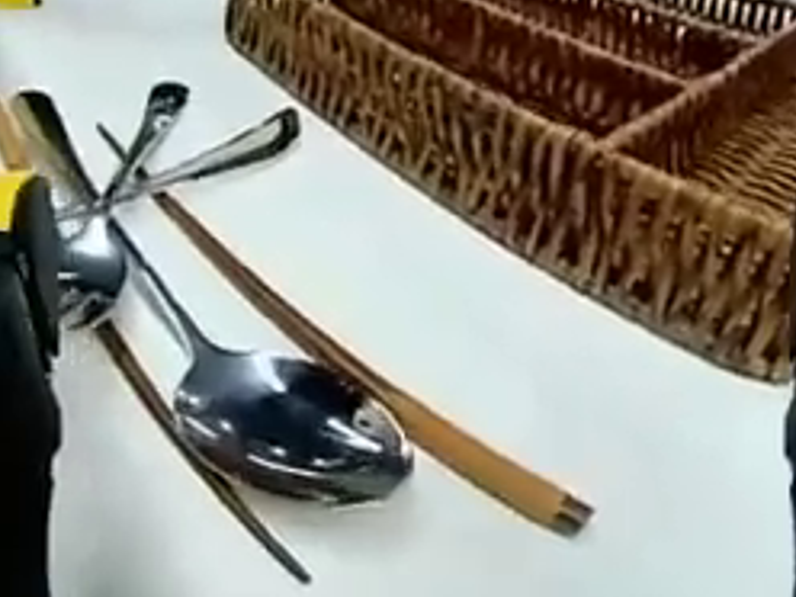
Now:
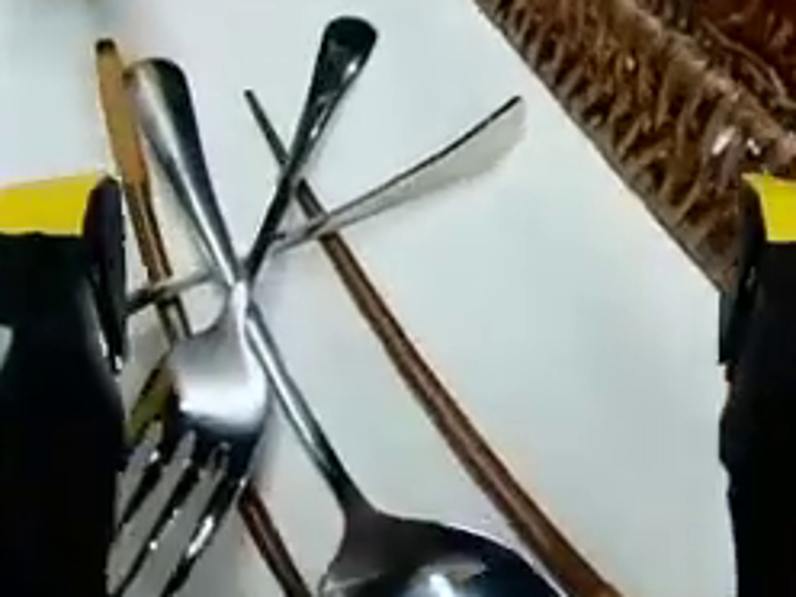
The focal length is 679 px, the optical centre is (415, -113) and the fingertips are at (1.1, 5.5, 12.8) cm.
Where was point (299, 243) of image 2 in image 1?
[140, 195]
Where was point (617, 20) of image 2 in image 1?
[373, 58]
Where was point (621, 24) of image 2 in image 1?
[375, 60]
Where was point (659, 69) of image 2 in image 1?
[406, 87]
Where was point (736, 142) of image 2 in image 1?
[471, 125]
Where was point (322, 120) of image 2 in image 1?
[152, 138]
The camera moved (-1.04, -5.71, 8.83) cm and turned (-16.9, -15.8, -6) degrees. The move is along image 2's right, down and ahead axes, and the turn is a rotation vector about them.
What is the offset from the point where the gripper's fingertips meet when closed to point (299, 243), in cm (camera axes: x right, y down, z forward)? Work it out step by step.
Same point in image 1: (140, 195)
Lens distortion: large, but it mostly cancels out here
Without the rotation = (140, 195) rotated by (16.9, 15.8, 6) degrees = (337, -53)
Shift in y = -53 - 243 = -296 px
Pixels from centre = -53 - (-113) = 60 px
Depth = (focal length * move down - pixels from centre * move ahead) / shift = (679 * (-5.71) - 60 * 8.83) / (-296) = (-3877.09 - 529.8) / (-296) = -4406.89 / (-296) = 14.9 cm
Right of the camera: about -2.8 cm
Down from the camera: about 8.8 cm
Offset = (right, down, depth) - fingertips = (-2.8, 8.8, 14.9) - (1.1, 5.5, 12.8) = (-3.9, 3.3, 2.1) cm
If I closed now, would that point be between the fingertips? no
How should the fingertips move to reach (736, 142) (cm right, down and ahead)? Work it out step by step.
Same point in image 1: (471, 125)
Lens distortion: too large to triangulate
Depth: about 14.8 cm
Right of the camera: about 8.1 cm
Down from the camera: about 6.4 cm
Offset = (right, down, depth) - fingertips = (8.1, 6.4, 14.8) - (1.1, 5.5, 12.8) = (7.0, 0.9, 2.0) cm
If I closed now, would that point be between the fingertips? no
